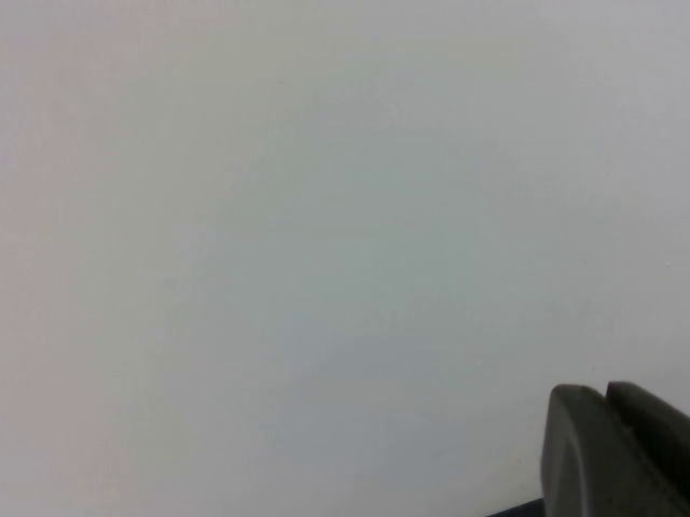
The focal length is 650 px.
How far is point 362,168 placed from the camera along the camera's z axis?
48.9 cm

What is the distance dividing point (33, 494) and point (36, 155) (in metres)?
0.268

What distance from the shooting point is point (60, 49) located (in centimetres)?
42.3

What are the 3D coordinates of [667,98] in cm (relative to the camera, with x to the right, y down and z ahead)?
(25.3, -13.2, 52.3)

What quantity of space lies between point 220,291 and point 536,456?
0.331m

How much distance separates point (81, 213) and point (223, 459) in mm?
229

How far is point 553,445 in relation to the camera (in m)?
0.113

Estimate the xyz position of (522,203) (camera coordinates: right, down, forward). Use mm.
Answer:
(139, -49, 525)

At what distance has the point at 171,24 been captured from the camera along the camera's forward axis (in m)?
0.432

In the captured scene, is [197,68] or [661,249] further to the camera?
[661,249]

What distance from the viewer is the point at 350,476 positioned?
0.574 metres

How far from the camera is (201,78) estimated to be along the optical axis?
0.446 metres

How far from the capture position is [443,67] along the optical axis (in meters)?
0.476

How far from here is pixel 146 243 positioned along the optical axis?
476 millimetres

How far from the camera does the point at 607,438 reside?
0.305ft

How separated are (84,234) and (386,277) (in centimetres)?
22.6

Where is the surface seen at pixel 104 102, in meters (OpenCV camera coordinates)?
(-0.162, -0.108, 0.439)

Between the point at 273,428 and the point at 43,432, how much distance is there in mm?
175

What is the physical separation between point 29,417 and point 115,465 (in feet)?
0.251
